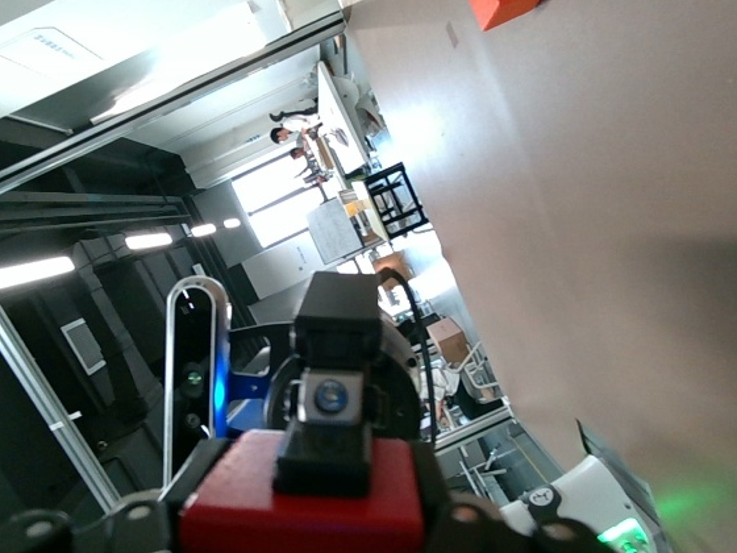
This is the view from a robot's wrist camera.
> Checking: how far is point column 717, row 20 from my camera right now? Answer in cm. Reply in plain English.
Roughly 28.5 cm.
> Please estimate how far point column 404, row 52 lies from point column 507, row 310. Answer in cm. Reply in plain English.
Somewhere around 51.2 cm.
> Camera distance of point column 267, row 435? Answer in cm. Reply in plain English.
Estimated at 14.3 cm.
